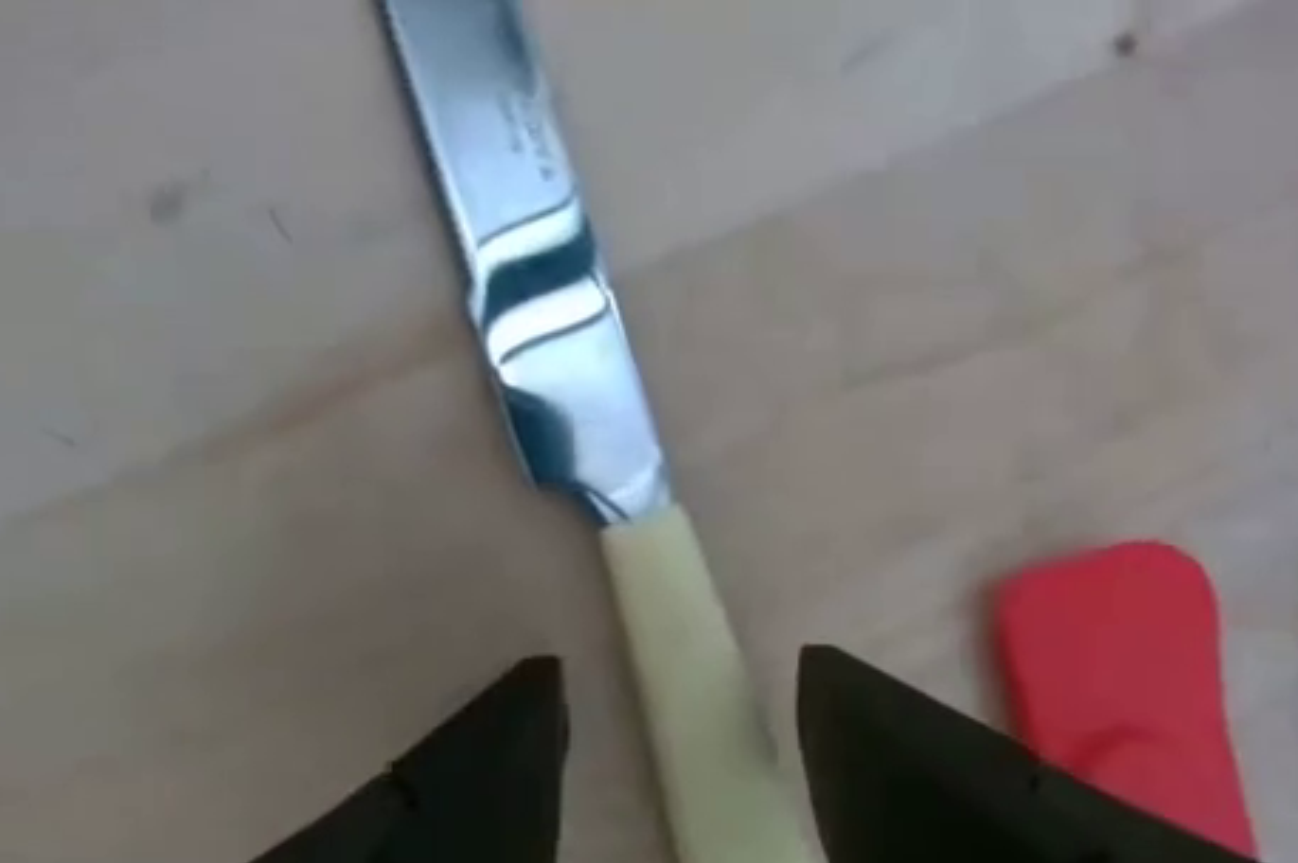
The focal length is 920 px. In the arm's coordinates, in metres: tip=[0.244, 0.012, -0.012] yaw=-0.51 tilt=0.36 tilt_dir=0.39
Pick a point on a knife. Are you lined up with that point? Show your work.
Knife: pixel (617, 540)
Spot straight below the gripper: (666, 681)
Offset right in the image ≈ -0.006 m
Offset up in the image ≈ 0.017 m
Image right, in the arm's axes = (cos(yaw), sin(yaw)) = (cos(-0.51), sin(-0.51)) = (0.873, -0.488)
Image up, in the arm's axes = (-sin(yaw), cos(yaw)) = (0.488, 0.873)
Move = offset right × image right + offset up × image up = -0.006 × (0.873, -0.488) + 0.017 × (0.488, 0.873) = (0.003, 0.018) m
New position = tip + move = (0.244, 0.012) + (0.003, 0.018) = (0.247, 0.030) m
Length of the move = √(0.003² + 0.018²) = 0.018 m
Lined up (within 0.02 m)? 0.018 < 0.02, so yes
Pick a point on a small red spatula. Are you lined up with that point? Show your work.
Small red spatula: pixel (1120, 682)
Spot straight below the gripper: (666, 681)
Offset right in the image ≈ 0.056 m
Offset up in the image ≈ -0.001 m
Image right, in the arm's axes = (cos(yaw), sin(yaw)) = (cos(-0.51), sin(-0.51)) = (0.873, -0.488)
Image up, in the arm's axes = (-sin(yaw), cos(yaw)) = (0.488, 0.873)
Move = offset right × image right + offset up × image up = 0.056 × (0.873, -0.488) + (-0.001) × (0.488, 0.873) = (0.048, -0.028) m
New position = tip + move = (0.244, 0.012) + (0.048, -0.028) = (0.292, -0.016) m
Length of the move = √(0.048² + (-0.028)²) = 0.056 m
Lined up (within 0.02 m)? 0.056 ≥ 0.02, so no
